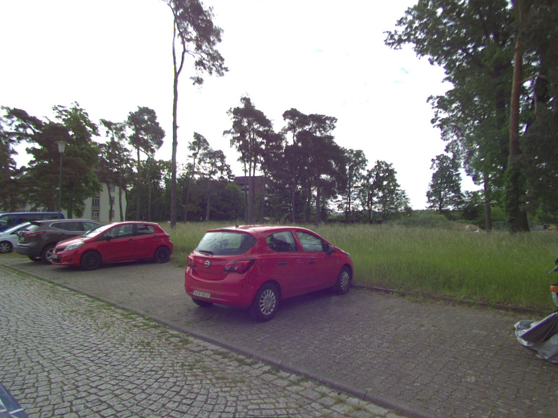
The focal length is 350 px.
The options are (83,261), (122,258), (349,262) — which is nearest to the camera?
(349,262)

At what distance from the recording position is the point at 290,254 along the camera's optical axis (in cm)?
590

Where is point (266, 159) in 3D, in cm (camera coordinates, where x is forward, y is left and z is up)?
(5908, 217, 818)

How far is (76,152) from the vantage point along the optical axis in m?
51.2

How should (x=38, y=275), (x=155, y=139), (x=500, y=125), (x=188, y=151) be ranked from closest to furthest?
(x=38, y=275), (x=500, y=125), (x=155, y=139), (x=188, y=151)

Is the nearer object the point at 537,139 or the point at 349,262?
the point at 349,262

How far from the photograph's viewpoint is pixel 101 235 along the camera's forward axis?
10.9 meters

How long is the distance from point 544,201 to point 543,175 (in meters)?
1.44

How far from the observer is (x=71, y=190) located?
52.4m

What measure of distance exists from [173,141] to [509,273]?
87.7 ft

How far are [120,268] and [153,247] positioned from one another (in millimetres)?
1364

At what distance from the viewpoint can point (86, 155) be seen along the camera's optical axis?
5116cm

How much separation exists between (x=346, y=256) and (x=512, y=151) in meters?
19.6

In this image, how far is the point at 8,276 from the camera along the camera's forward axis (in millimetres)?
9505

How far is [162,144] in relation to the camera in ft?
174

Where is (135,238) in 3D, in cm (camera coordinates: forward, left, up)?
(1167, 491, -99)

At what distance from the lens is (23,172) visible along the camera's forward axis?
3885cm

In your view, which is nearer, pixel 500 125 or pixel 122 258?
pixel 122 258

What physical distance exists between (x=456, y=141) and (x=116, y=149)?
201ft

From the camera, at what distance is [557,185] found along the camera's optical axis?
17933 mm

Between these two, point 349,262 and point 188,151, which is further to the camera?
point 188,151

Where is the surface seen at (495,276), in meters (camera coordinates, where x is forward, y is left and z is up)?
(7.09, -4.27, -1.29)

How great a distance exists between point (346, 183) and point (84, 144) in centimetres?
4165
